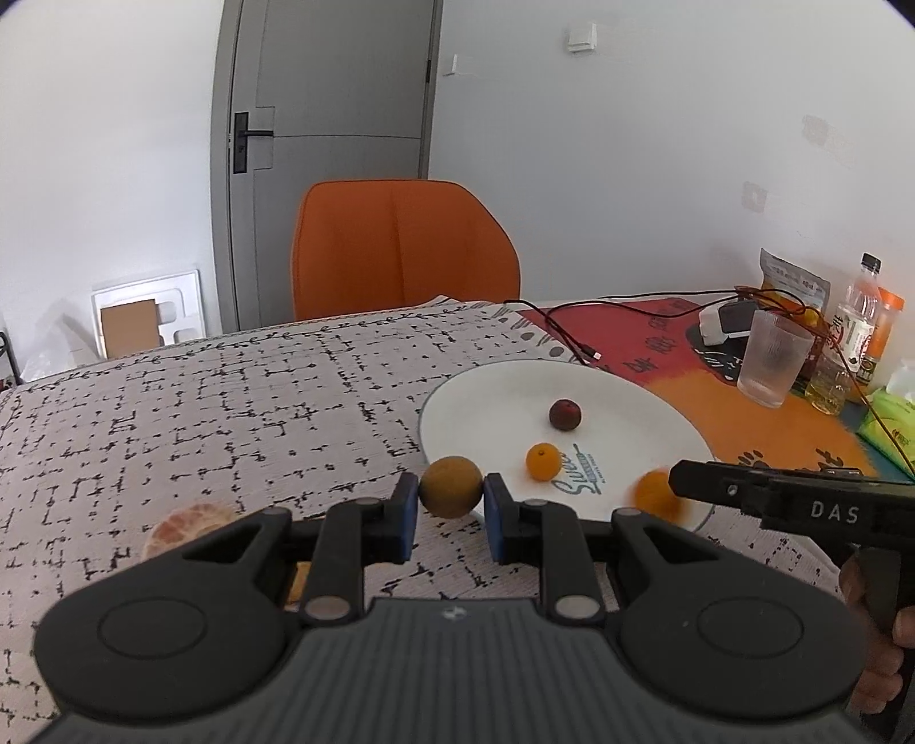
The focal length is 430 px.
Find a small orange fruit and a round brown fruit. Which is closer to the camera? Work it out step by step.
Small orange fruit: pixel (543, 461), depth ≈ 27.2 cm
Round brown fruit: pixel (449, 487), depth ≈ 14.3 cm
Compare the depths: 14.3 < 27.2
Closer to the camera: round brown fruit
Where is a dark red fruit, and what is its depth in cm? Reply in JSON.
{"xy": [565, 413], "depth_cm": 32.5}
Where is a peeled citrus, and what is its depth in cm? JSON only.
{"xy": [190, 518], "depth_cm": 20.2}
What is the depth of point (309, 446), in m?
0.290
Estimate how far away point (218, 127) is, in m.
1.156
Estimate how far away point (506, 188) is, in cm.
127.3
